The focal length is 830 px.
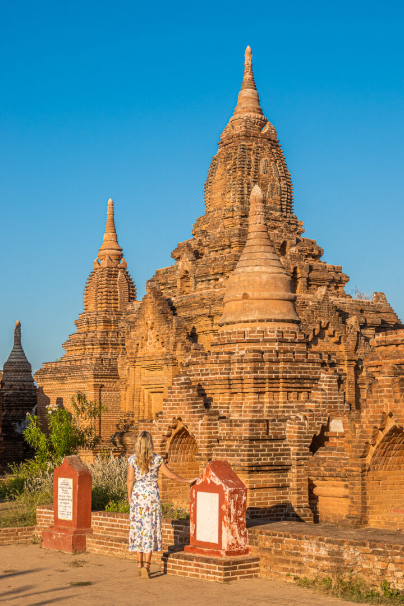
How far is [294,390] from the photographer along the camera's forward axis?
14938 mm

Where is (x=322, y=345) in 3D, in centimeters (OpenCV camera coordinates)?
(362, 127, 2502)

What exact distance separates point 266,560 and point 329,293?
677 inches

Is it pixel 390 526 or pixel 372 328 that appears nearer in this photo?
pixel 390 526

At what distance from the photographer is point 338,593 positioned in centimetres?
942

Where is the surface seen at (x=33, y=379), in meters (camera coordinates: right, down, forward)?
(-7.88, 3.56, 39.03)

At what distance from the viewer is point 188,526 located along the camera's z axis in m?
12.0

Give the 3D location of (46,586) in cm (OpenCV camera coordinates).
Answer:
(-195, 355, 1042)

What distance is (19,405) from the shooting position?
42.5 metres

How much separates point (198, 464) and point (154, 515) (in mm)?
4712

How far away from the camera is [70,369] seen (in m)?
34.2

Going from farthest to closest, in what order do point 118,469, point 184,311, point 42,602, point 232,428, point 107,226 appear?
1. point 107,226
2. point 184,311
3. point 118,469
4. point 232,428
5. point 42,602

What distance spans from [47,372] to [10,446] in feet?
23.6

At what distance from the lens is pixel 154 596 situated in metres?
9.73

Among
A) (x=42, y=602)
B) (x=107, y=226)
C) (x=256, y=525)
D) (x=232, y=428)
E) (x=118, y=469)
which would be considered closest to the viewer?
(x=42, y=602)

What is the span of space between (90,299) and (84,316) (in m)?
0.92

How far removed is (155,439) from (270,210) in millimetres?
14719

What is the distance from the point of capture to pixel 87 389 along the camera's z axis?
107 feet

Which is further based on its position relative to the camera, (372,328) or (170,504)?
(372,328)

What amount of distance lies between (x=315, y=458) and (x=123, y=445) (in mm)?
14207

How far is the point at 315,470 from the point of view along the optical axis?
44.5 ft

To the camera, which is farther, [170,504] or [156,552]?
[170,504]

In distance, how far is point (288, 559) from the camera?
10.4 m
